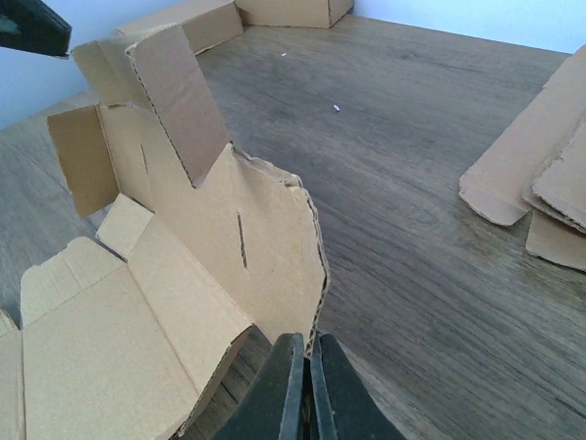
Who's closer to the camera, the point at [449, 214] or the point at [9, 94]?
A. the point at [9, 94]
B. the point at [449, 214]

B. the point at [449, 214]

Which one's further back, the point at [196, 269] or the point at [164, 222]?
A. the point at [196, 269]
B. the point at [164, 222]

B. the point at [164, 222]

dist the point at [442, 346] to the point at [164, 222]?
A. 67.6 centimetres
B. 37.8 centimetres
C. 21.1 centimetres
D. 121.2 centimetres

C. 21.1 centimetres

